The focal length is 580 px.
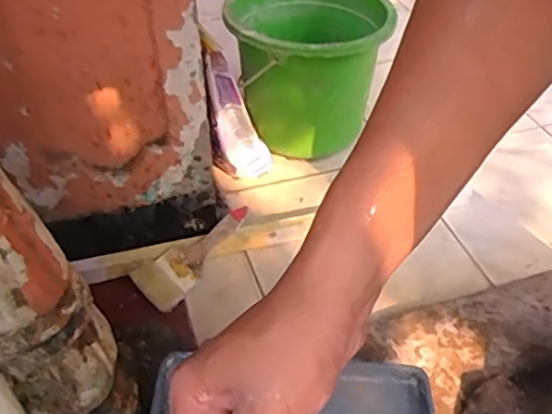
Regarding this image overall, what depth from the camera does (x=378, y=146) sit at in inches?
11.95

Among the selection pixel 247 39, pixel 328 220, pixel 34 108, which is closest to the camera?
pixel 328 220

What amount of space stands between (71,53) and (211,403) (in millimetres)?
453

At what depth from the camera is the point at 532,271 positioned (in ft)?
2.63

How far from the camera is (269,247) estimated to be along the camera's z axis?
32.52 inches

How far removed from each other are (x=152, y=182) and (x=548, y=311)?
53.6cm

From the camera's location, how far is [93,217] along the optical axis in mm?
765

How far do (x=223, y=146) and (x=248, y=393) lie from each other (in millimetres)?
631

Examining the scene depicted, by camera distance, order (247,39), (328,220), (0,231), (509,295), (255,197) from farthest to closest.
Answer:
(255,197), (247,39), (509,295), (0,231), (328,220)

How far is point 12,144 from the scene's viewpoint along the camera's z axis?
2.134ft

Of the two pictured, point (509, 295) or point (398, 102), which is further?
point (509, 295)

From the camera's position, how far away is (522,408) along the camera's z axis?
60.6 cm

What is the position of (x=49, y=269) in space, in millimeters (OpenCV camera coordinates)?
(-157, 43, 406)

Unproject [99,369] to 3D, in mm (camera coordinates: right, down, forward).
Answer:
(-148, 136, 488)

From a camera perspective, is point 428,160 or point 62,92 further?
point 62,92

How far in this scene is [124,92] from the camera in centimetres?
67.6

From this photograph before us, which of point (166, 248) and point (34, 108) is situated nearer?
point (34, 108)

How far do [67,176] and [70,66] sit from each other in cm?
14.2

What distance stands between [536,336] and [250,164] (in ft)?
1.58

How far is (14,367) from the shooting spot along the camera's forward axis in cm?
42.5

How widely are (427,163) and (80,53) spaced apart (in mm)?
456

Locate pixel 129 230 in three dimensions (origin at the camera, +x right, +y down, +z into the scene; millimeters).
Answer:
(-198, 32, 794)

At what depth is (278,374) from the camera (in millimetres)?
280
